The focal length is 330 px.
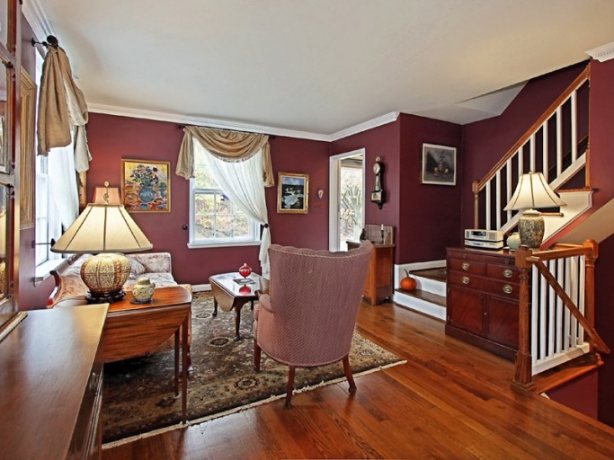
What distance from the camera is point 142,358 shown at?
2.66m

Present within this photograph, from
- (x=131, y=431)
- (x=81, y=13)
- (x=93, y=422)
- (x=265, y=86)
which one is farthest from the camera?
(x=265, y=86)

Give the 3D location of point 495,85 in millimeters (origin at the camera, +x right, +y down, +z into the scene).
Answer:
(1941, -1482, 3352)

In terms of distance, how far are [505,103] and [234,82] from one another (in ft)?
11.4

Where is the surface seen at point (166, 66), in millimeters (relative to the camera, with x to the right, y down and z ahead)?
(-1262, -1478, 2994)

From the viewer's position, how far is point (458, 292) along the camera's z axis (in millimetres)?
3086

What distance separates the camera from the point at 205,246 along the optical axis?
4.81m

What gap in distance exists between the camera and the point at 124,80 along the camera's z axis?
3.33 metres

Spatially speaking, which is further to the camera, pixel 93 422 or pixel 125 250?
pixel 125 250

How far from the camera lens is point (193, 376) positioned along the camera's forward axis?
7.73ft

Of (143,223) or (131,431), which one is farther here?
(143,223)

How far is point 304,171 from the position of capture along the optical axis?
18.0ft

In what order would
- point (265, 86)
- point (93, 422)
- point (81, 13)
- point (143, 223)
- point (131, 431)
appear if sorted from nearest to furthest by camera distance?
point (93, 422)
point (131, 431)
point (81, 13)
point (265, 86)
point (143, 223)

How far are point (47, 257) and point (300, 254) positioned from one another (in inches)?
106

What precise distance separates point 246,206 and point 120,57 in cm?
249

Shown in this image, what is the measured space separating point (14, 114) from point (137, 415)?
167 cm

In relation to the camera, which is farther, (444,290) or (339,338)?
(444,290)

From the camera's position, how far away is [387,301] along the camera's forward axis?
14.2ft

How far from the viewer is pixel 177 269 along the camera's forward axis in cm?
466

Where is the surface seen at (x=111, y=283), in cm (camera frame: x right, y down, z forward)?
(-111, 31, 191)

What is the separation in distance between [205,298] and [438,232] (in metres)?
3.33

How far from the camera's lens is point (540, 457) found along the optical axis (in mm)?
1607

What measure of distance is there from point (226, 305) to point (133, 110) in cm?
296
